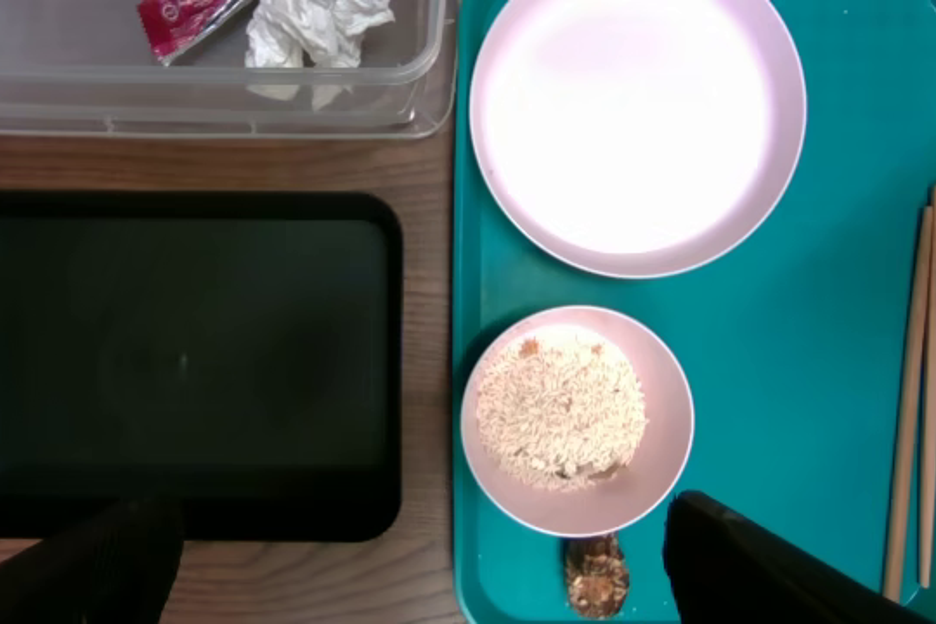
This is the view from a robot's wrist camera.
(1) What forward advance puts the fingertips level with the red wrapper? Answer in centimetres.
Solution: 25.8
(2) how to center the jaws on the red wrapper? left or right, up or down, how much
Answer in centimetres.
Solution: left: 13.3, then up: 7.8
